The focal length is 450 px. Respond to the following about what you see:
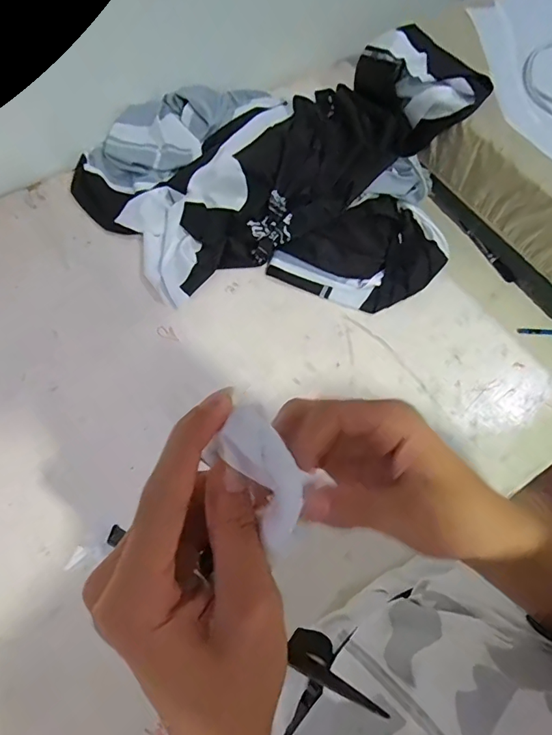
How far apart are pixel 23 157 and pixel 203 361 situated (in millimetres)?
765

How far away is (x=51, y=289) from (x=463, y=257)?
2.036ft

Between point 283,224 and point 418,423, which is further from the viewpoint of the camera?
point 283,224

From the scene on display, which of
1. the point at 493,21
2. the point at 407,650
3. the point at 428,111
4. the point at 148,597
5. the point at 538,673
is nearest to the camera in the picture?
the point at 148,597

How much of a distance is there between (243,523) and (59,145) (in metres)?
1.171

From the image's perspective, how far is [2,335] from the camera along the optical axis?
0.647 meters

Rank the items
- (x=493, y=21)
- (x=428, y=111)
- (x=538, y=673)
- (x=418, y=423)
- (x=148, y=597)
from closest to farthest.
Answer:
1. (x=148, y=597)
2. (x=418, y=423)
3. (x=538, y=673)
4. (x=428, y=111)
5. (x=493, y=21)

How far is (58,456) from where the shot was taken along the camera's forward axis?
1.856ft

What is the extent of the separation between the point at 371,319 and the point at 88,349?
0.398 m

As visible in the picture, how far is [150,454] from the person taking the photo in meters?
0.556

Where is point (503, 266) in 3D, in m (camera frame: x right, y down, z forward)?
(0.338, -0.151, 0.676)

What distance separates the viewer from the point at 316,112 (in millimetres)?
751

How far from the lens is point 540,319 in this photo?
0.649 metres

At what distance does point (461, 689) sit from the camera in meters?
0.242

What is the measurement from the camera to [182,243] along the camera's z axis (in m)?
0.702

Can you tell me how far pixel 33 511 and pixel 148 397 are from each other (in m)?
0.185

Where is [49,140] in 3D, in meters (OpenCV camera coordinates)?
(-0.524, -0.526, 1.054)

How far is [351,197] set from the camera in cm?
69.6

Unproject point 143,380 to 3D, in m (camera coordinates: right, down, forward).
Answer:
(-0.178, 0.017, 0.610)

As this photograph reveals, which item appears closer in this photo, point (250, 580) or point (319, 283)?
point (250, 580)

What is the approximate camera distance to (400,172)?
703 millimetres

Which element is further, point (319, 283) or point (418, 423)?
point (319, 283)

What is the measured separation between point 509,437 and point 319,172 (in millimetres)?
463
